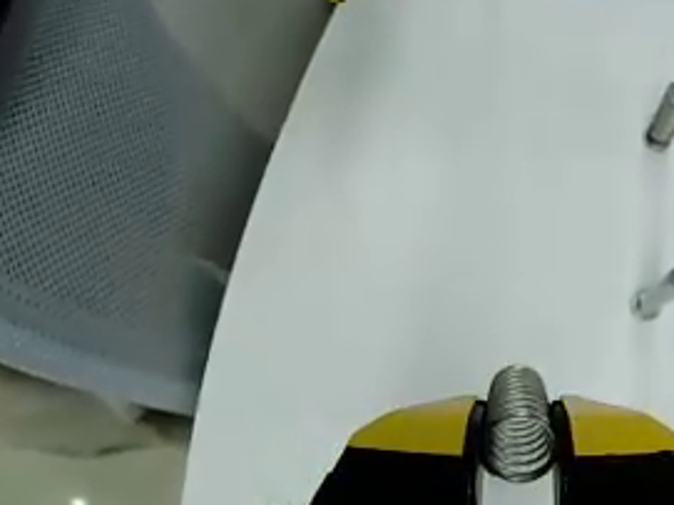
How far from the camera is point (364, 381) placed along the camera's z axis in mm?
268

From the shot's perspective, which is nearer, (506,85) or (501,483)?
(501,483)

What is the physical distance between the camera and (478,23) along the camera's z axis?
12.25 inches

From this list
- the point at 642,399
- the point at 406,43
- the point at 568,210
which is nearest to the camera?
the point at 642,399

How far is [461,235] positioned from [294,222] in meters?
0.096

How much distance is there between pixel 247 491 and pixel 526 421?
0.677 feet

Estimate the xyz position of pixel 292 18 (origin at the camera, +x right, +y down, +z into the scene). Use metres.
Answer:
(-0.041, -0.169, 0.366)

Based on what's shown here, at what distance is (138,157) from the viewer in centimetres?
29.7

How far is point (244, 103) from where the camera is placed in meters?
0.353

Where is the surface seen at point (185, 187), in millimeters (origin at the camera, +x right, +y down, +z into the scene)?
(-97, -37, 321)

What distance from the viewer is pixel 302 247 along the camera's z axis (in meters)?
0.299

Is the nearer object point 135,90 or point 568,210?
point 568,210

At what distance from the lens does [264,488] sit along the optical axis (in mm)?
266

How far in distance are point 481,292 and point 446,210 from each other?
49 millimetres

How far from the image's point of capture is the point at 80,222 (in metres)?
0.265

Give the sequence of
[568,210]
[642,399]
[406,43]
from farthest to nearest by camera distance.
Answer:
[406,43] → [568,210] → [642,399]

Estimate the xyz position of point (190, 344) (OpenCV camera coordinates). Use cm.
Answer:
(-9.0, 5.5, 30.5)

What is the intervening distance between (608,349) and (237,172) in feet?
0.830

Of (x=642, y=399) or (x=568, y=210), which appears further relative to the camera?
(x=568, y=210)

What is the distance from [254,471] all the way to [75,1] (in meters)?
0.272

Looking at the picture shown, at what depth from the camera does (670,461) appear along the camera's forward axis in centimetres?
7.2

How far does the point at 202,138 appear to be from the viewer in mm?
332

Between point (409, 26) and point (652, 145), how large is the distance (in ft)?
0.580
